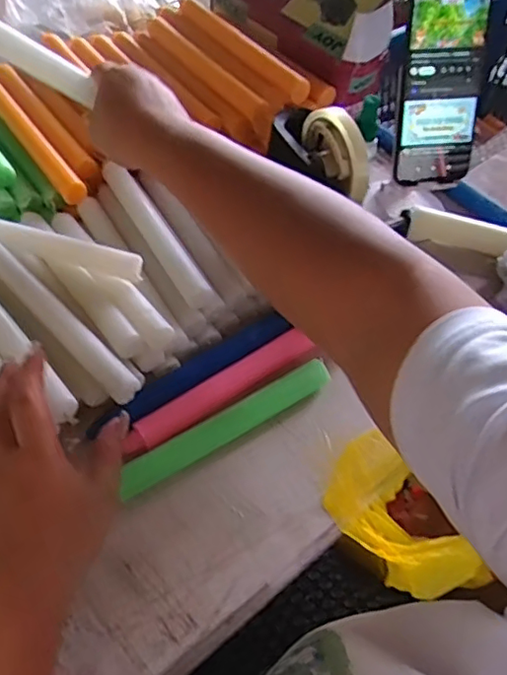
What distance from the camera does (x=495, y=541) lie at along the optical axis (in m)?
0.24

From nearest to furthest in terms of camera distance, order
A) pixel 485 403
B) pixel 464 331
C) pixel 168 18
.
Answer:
pixel 485 403 < pixel 464 331 < pixel 168 18

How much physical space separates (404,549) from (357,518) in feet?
0.18

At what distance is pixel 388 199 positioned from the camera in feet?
2.04

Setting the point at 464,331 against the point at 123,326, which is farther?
the point at 123,326

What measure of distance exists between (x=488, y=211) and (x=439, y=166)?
112 mm

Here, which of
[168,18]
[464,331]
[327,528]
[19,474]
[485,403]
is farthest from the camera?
[168,18]

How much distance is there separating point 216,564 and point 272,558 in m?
0.04

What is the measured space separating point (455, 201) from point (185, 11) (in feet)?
1.22

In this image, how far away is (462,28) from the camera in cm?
49.6

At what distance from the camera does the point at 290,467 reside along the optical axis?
0.44 meters

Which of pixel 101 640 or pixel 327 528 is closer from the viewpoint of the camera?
pixel 101 640

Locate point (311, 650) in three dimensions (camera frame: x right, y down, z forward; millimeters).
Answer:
(30, 162, 302)

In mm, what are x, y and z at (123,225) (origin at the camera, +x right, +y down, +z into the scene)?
(-121, -105, 536)

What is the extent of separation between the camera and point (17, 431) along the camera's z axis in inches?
13.07

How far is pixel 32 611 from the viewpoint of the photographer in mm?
307

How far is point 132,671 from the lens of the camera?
1.169 feet

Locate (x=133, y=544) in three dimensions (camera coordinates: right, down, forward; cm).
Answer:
(-8.2, 14.1, 39.5)

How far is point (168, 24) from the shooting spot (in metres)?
0.63

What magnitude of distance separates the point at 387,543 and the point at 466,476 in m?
0.21

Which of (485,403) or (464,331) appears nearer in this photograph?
(485,403)

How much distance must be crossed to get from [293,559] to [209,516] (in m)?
0.07

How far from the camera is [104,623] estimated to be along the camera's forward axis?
366 mm
